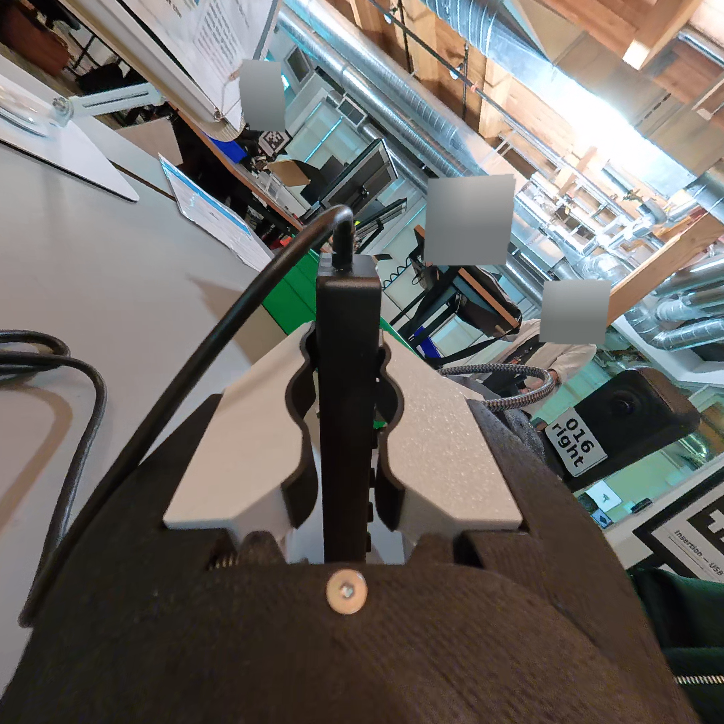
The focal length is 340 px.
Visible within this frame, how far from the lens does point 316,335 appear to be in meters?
0.125

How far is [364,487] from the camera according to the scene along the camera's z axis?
0.141 metres

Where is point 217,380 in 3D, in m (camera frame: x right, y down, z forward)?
(-0.116, 0.015, 0.265)

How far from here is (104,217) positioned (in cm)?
31.4

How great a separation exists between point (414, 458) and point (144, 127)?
3014 mm

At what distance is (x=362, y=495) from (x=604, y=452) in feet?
0.559

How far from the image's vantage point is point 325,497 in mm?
141

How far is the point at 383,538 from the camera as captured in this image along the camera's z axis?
28.7cm

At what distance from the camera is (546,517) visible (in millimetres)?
66

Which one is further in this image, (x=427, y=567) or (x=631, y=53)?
(x=631, y=53)

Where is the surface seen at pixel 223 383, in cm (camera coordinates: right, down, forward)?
(-11.2, 1.7, 26.9)

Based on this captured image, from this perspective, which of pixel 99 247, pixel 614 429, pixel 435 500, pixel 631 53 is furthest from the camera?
pixel 631 53

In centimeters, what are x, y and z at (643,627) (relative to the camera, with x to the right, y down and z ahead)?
(4.1, 3.9, 5.2)

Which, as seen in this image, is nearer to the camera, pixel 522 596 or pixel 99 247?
pixel 522 596

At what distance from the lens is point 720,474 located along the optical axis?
0.697m

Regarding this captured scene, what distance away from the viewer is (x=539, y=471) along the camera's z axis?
0.246ft

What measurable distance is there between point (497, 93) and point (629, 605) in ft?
16.954

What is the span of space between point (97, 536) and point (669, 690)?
0.089m

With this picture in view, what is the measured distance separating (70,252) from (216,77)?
256 mm

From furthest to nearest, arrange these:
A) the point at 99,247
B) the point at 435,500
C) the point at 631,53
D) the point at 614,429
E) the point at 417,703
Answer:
1. the point at 631,53
2. the point at 99,247
3. the point at 614,429
4. the point at 435,500
5. the point at 417,703

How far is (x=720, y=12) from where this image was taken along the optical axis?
2.158 metres

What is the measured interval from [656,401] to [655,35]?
3262 mm
